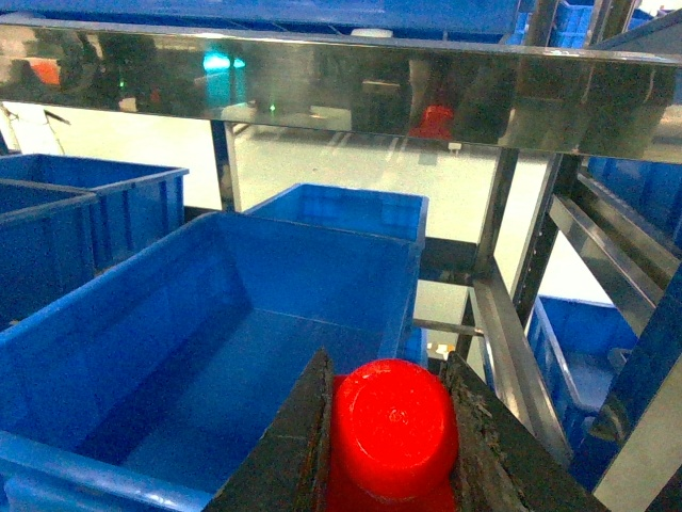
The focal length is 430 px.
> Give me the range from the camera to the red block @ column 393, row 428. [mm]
81mm
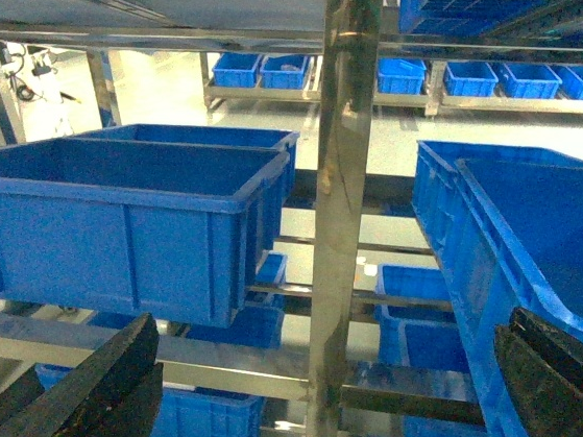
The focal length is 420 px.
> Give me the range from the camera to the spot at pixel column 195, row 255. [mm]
490mm
